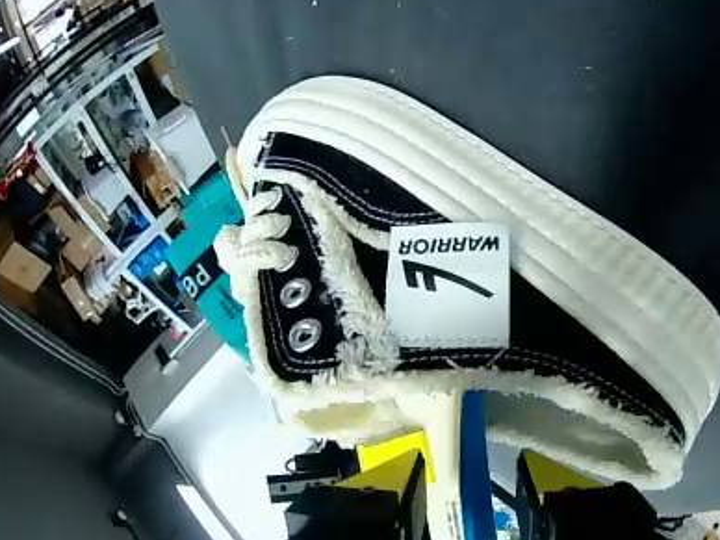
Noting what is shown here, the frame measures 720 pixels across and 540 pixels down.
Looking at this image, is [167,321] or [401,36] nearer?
[401,36]

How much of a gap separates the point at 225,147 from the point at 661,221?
0.48 meters

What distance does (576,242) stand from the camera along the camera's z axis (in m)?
0.09

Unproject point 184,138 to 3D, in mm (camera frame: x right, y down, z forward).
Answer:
(-749, -535, 1436)

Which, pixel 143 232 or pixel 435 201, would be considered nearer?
pixel 435 201

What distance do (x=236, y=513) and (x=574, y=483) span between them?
11.549 ft

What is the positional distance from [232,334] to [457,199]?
39.6 cm

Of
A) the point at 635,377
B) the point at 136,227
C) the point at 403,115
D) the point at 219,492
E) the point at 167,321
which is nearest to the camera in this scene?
the point at 635,377

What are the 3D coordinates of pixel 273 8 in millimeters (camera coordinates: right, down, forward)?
(-55, -136, 171)

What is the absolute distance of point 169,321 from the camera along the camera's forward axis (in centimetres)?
335.7

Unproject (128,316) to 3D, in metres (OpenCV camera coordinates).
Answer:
(-2.057, 0.337, 2.971)

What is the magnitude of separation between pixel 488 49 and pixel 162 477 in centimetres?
370.2

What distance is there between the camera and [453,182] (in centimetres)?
11.2

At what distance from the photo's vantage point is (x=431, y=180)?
0.378ft

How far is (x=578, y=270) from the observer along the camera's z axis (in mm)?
86

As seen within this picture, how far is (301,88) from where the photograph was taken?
0.17 meters

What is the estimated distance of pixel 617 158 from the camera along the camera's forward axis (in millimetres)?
86

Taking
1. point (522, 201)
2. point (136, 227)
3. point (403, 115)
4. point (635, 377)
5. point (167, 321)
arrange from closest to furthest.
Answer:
point (635, 377) → point (522, 201) → point (403, 115) → point (136, 227) → point (167, 321)

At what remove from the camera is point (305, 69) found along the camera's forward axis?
0.19 meters

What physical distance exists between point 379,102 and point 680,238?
11.3cm

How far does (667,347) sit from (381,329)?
0.244 ft

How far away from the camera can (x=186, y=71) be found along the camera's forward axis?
1.325 feet
